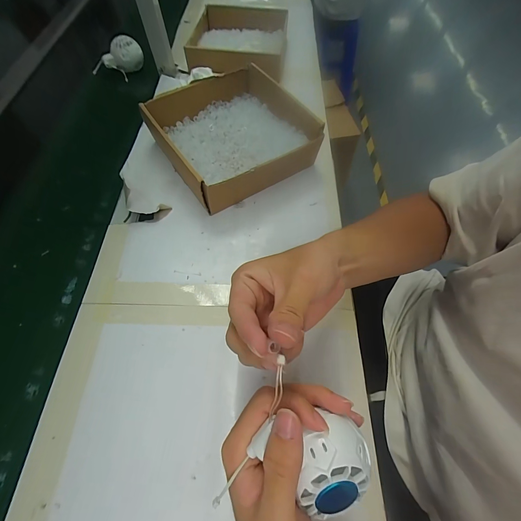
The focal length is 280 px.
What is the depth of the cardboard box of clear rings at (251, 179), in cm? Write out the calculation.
Opposite edges: (179, 175), (309, 109)
Actual size: about 23.5 cm
Size in the image = sqrt((309 - 179)^2 + (175 - 109)^2) = 146 px
Depth = focal length * actual size / size in the image = 280 * 23.5 / 146 = 45.1 cm
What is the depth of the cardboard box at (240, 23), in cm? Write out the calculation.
Opposite edges: (183, 47), (286, 47)
Actual size: about 23.2 cm
Size in the image = 286 - 183 = 103 px
Depth = focal length * actual size / size in the image = 280 * 23.2 / 103 = 63.1 cm
